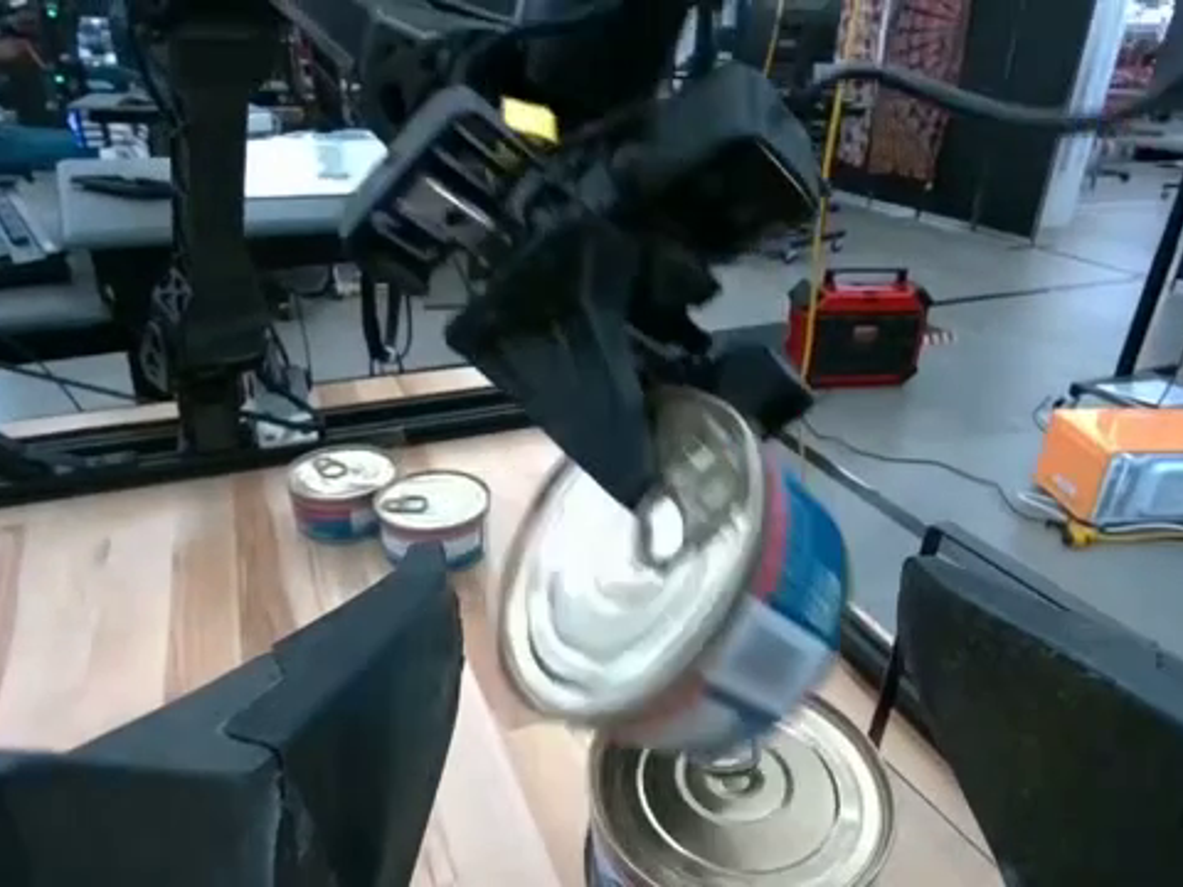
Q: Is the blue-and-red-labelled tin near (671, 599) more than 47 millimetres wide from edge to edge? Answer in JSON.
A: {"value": true}
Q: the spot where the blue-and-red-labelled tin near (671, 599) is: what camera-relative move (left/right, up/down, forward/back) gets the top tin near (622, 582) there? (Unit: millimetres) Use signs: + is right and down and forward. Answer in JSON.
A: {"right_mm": 11, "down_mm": 1, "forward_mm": -16}
